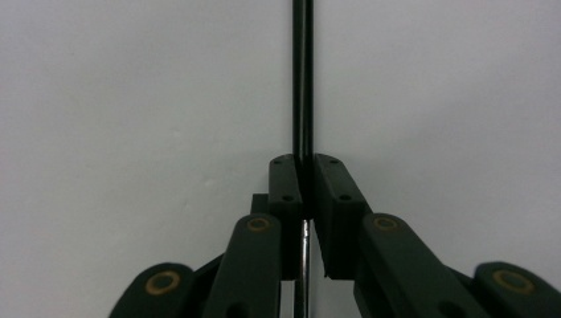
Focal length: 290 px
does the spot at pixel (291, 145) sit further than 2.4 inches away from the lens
Yes.
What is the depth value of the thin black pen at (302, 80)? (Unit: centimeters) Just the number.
10
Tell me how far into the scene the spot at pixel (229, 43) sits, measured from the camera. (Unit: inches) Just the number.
4
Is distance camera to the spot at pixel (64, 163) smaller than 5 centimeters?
No.
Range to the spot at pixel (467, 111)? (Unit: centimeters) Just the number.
11
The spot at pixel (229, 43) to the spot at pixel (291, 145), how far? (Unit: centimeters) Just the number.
4
